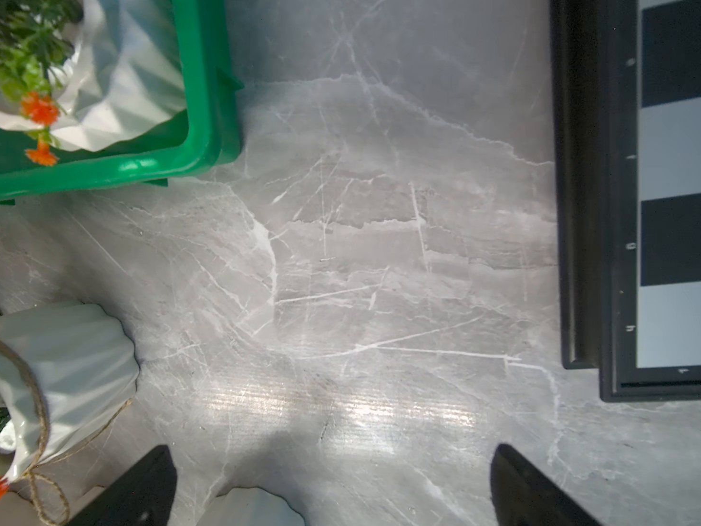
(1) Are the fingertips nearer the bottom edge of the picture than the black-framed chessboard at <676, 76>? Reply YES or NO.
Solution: YES
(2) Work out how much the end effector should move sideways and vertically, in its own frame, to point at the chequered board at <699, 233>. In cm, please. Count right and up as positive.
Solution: +15.6, +4.3
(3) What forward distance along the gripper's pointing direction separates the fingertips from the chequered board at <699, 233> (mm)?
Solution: 70
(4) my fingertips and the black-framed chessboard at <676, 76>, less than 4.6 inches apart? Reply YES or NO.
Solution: NO
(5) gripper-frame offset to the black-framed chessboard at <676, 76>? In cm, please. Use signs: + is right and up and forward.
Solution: +13.9, +9.9, +9.0
